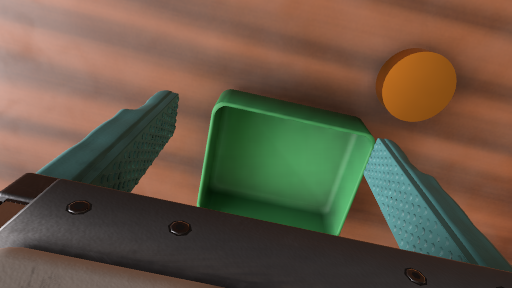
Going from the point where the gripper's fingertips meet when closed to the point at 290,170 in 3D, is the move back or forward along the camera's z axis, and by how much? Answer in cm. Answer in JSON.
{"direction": "forward", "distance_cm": 10.6}

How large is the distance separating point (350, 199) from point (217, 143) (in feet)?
0.387

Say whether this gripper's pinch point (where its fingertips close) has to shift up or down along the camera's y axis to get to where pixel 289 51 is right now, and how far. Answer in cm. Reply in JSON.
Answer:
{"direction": "up", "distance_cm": 6.6}

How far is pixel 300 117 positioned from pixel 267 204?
0.101m

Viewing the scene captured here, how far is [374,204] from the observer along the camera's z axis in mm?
305

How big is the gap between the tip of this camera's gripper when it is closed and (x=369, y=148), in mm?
92

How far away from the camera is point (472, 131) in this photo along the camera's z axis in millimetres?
271

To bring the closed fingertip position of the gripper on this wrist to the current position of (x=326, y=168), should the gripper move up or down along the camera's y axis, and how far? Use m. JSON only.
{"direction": "down", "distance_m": 0.026}

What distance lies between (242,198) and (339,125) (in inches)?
4.52

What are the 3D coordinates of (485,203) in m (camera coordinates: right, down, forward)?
(0.207, 0.054, 0.298)

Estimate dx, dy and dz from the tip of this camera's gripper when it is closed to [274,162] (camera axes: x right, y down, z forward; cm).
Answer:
(0.6, 2.1, 10.4)

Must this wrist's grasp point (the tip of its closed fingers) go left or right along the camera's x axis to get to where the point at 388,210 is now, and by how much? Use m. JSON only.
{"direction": "right", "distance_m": 0.050}

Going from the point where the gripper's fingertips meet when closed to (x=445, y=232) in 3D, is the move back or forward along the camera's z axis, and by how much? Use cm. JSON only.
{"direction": "back", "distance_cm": 7.6}

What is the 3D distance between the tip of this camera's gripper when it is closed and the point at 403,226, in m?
0.080

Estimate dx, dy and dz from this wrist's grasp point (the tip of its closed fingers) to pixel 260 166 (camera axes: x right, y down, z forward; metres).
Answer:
(-0.006, 0.025, 0.106)

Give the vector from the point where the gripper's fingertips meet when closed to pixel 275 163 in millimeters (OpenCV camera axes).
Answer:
(7, 22, 104)

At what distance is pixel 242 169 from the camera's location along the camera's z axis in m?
0.294

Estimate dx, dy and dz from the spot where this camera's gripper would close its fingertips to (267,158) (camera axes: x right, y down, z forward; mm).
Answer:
(0, 18, 103)

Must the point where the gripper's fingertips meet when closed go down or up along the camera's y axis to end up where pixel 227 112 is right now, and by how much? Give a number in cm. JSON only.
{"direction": "up", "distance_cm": 2.1}

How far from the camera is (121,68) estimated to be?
0.265 metres
